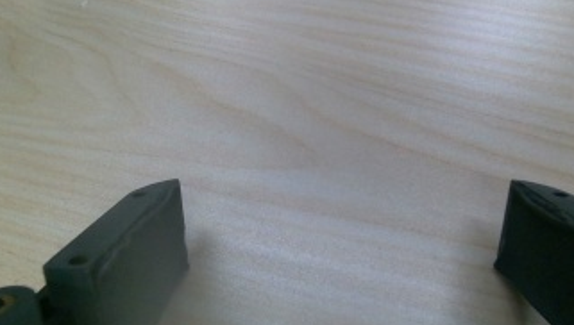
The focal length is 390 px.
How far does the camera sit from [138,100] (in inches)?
5.15

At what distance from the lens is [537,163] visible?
0.368ft

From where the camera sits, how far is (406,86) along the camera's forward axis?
0.424 ft

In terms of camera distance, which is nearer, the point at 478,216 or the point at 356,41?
the point at 478,216

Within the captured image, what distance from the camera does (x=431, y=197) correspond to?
10.8 centimetres

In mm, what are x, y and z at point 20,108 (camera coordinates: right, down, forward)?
(-86, -18, 131)

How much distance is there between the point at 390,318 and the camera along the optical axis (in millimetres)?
92

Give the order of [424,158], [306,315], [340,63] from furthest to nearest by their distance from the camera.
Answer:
[340,63] > [424,158] > [306,315]

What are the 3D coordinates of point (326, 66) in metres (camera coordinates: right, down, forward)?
(0.014, -0.033, 0.135)

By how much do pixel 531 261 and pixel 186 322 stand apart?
0.08 metres

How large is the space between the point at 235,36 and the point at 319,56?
3.2 centimetres

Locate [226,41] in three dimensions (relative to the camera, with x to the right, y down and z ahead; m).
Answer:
(-0.022, -0.043, 0.143)

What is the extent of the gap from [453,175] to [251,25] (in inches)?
3.54

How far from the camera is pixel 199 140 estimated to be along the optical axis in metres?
0.12

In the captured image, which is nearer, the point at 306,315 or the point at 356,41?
the point at 306,315

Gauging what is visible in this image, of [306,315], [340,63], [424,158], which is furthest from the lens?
[340,63]

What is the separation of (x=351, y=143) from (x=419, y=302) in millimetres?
50

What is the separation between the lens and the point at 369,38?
0.14m

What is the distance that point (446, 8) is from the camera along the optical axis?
0.486 feet

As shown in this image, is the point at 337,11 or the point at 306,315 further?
the point at 337,11

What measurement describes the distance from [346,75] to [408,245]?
0.06m

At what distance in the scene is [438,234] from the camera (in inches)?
4.03

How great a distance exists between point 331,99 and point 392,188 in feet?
0.12
